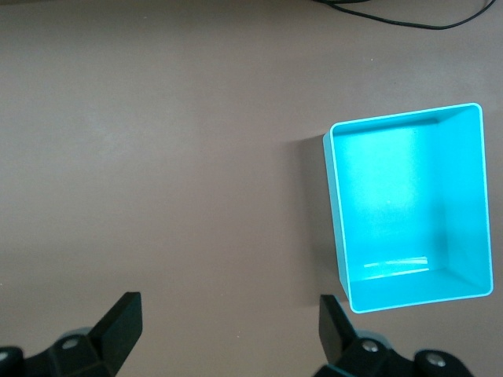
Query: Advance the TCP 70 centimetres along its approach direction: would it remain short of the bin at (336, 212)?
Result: No
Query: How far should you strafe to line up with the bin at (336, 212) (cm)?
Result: Right 16.3 centimetres
